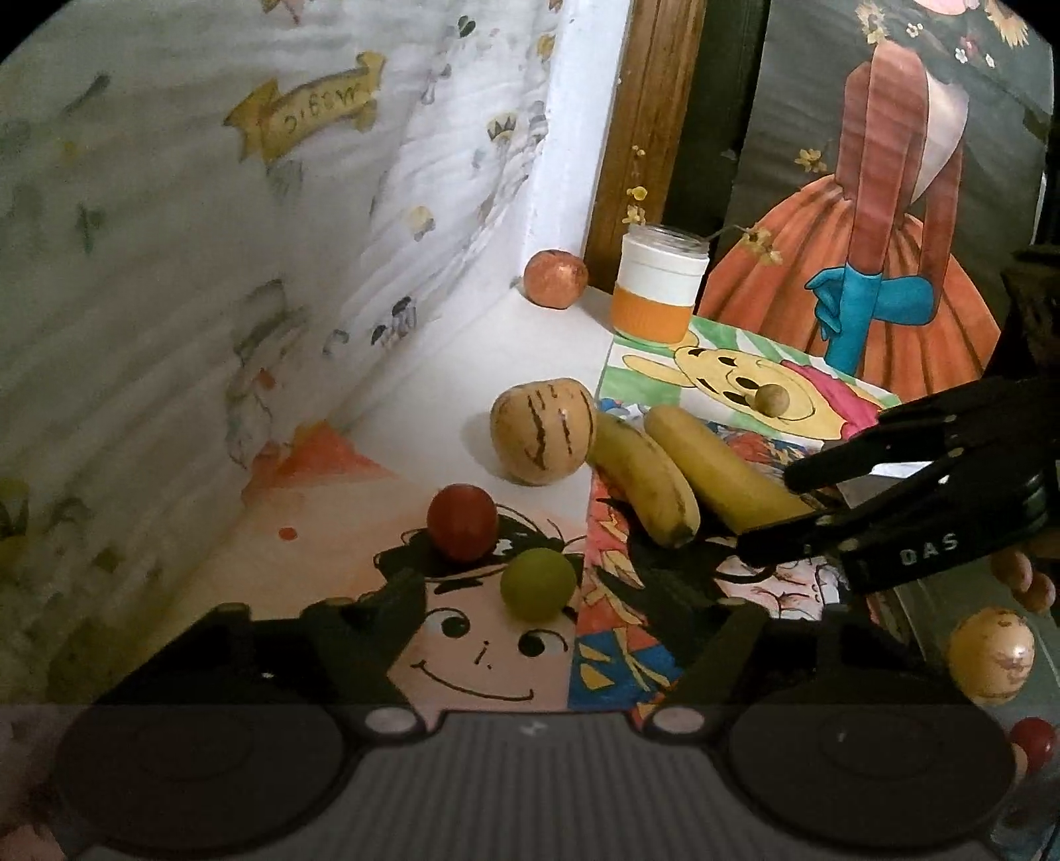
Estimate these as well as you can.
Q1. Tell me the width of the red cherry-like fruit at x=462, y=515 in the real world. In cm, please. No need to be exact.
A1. 3 centimetres.

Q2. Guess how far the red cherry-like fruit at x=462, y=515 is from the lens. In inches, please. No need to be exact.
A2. 7 inches.

